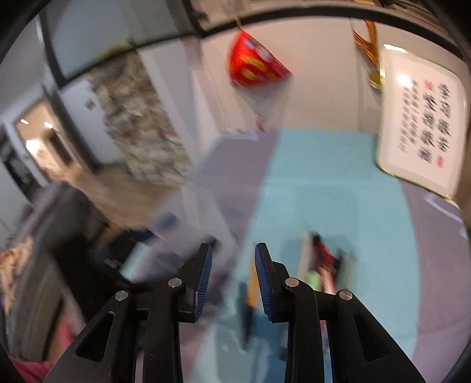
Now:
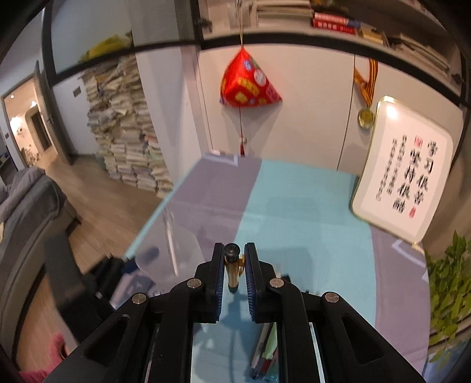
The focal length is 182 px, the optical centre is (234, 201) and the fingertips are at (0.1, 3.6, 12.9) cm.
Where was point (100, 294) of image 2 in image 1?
[115, 261]
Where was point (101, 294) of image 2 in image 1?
[117, 261]
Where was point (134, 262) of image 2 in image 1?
[150, 231]
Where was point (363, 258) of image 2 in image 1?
[398, 214]
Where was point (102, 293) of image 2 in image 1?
[119, 260]
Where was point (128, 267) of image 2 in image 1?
[143, 235]
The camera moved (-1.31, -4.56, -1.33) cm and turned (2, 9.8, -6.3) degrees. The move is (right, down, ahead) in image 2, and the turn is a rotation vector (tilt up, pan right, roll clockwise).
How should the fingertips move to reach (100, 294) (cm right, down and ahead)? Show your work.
Match in image 1: (115, 261)
Lens distortion: too large to triangulate
Depth by eye ≈ 13.4 cm
Right of the camera ≈ -14.1 cm
Down from the camera ≈ 9.8 cm
From the fingertips = (right, down, depth) - fingertips = (-14.1, 9.8, 13.4) - (0.1, 3.6, 12.9) = (-14.2, 6.2, 0.5) cm
If I closed now, would that point be between the fingertips? no
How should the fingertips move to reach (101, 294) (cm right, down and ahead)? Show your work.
Match in image 1: (117, 261)
Lens distortion: too large to triangulate
Depth by eye ≈ 13.5 cm
Right of the camera ≈ -14.1 cm
Down from the camera ≈ 9.9 cm
From the fingertips = (right, down, depth) - fingertips = (-14.1, 9.9, 13.5) - (0.1, 3.6, 12.9) = (-14.2, 6.3, 0.6) cm
If I closed now, would that point be between the fingertips? no
